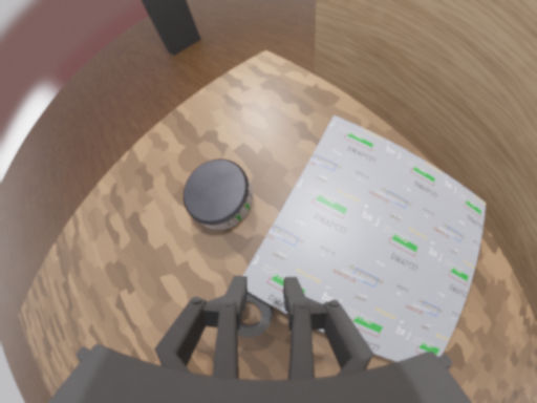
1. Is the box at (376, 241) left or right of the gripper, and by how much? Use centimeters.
Around 11 centimeters to the right.
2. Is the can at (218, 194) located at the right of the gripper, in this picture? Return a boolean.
false
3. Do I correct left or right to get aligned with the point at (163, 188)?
Confirmed: left.
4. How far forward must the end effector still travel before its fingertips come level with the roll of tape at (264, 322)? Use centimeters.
7 centimeters more.
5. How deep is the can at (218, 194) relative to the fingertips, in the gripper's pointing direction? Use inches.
The can at (218, 194) is 5 inches ahead.
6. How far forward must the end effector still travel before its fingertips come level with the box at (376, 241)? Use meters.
Close to 0.08 meters.
